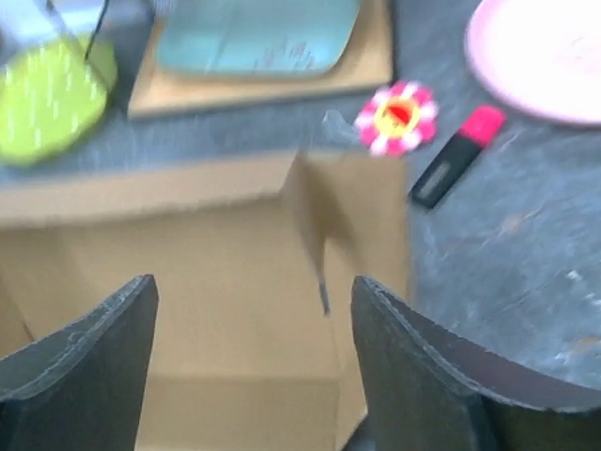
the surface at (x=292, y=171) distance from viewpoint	27.7 cm
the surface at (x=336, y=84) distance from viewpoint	50.7 cm
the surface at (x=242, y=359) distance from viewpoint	40.1 cm
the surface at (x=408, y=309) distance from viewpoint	11.7 cm
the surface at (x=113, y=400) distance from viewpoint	10.2 cm
